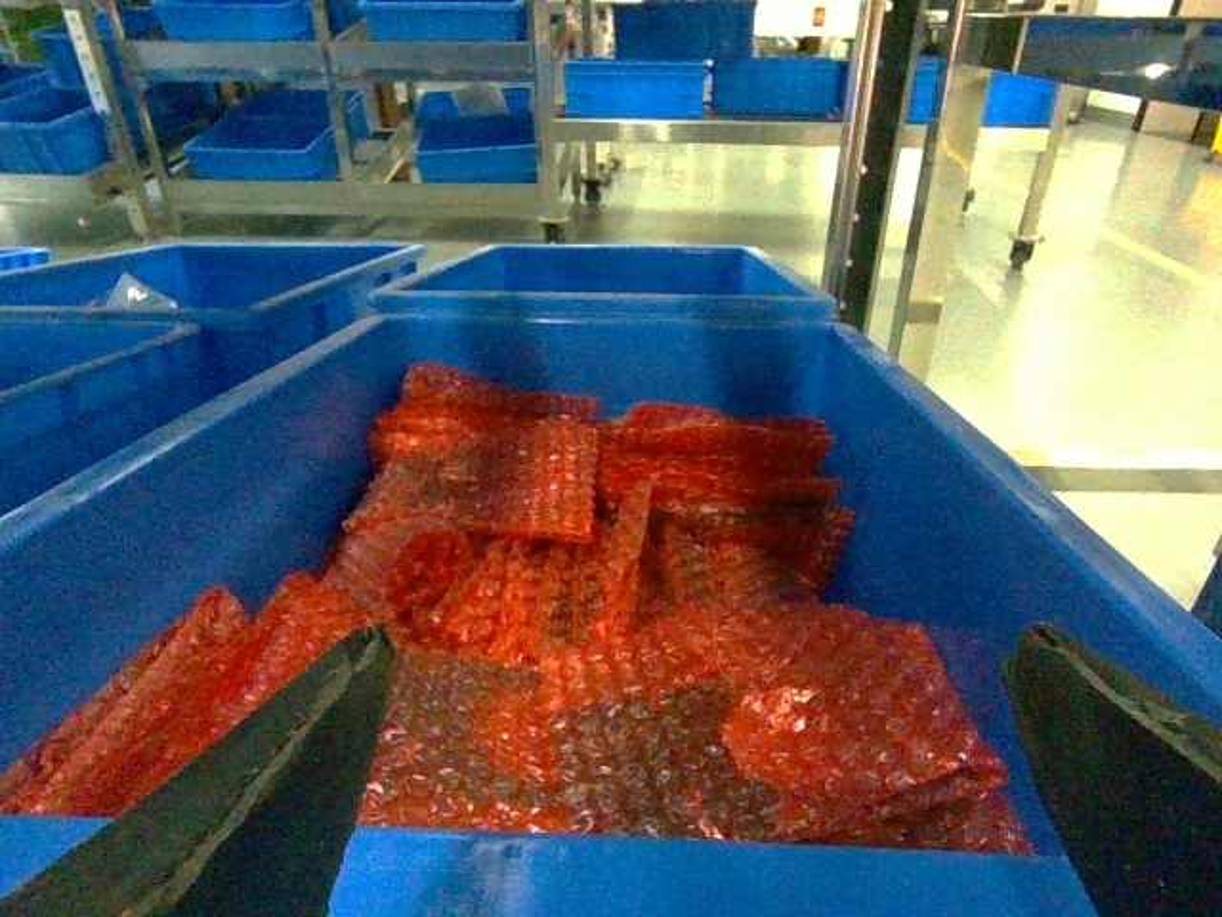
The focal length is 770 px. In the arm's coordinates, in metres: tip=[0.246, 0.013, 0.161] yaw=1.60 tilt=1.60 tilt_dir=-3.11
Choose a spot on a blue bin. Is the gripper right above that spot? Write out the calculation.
Blue bin: at (936, 486)
Where the gripper would land: (676, 883)
Offset right in the picture ≈ 0.125 m
Offset up in the picture ≈ 0.215 m
Picture right, in the arm's axes = (cos(yaw), sin(yaw)) = (cos(1.60), sin(1.60)) = (-0.029, 1.000)
Picture up, in the arm's axes = (-sin(yaw), cos(yaw)) = (-1.000, -0.029)
Move = offset right · picture right + offset up · picture up = 0.125 · (-0.029, 1.000) + 0.215 · (-1.000, -0.029) = (-0.219, 0.119) m
New position = tip + move = (0.246, 0.013) + (-0.219, 0.119) = (0.027, 0.132) m
Distance to move = √((-0.219)² + 0.119²) = 0.249 m
Lined up (within 0.02 m)? 0.249 ≥ 0.02, so no
